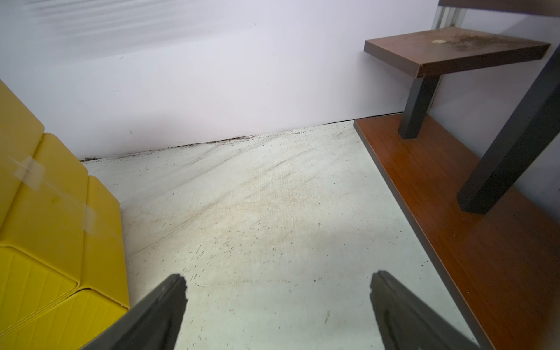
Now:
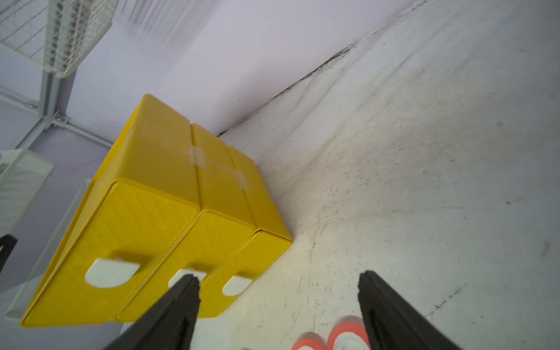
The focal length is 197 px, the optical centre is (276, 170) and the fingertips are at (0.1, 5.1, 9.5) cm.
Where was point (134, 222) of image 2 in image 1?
out of view
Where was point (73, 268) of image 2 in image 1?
out of view
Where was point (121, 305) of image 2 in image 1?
out of view
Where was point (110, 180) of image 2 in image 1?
out of view
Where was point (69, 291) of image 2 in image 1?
out of view
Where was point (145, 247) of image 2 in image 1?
out of view
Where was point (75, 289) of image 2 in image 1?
out of view
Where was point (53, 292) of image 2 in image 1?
out of view
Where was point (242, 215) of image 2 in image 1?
[66, 264]
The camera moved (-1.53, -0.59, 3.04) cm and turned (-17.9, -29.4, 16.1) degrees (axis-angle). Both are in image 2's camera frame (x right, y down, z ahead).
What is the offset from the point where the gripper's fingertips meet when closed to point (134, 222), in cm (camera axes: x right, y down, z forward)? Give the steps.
Match in image 1: out of view, so can't triangulate
Depth ≈ 17.0 cm
Right of the camera ≈ -12.4 cm
Down from the camera ≈ 4.2 cm
From the fingertips = (right, down, depth) - fingertips = (-12.4, 4.2, 17.0) - (0.1, 5.1, 9.5) = (-12.5, -0.9, 7.5) cm
Between the fingers? no
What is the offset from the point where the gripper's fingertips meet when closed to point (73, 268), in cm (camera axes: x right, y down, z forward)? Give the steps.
Match in image 1: out of view, so can't triangulate
Depth ≈ 17.1 cm
Right of the camera ≈ -17.8 cm
Down from the camera ≈ 8.0 cm
From the fingertips = (right, down, depth) - fingertips = (-17.8, 8.0, 17.1) - (0.1, 5.1, 9.5) = (-17.9, 2.9, 7.6) cm
Between the fingers? no
